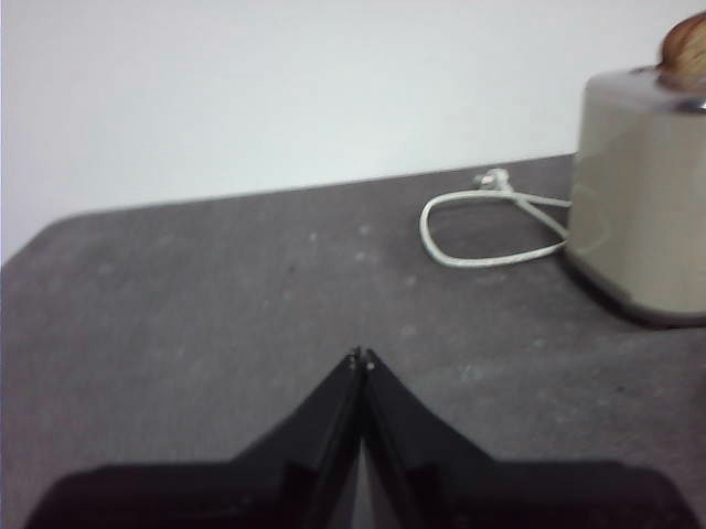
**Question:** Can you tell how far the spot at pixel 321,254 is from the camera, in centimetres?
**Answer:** 56.7 cm

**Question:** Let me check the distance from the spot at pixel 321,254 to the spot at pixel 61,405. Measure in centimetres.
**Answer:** 28.7 cm

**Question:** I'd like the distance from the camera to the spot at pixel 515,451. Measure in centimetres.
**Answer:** 30.6 cm

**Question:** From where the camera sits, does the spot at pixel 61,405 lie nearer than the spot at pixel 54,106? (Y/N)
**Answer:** Y

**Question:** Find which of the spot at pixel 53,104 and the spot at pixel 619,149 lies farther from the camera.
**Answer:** The spot at pixel 53,104

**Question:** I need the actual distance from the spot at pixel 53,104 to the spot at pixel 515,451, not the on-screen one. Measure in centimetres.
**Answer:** 71.0 cm

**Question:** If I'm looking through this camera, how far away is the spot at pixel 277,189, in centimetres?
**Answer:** 78.3 cm

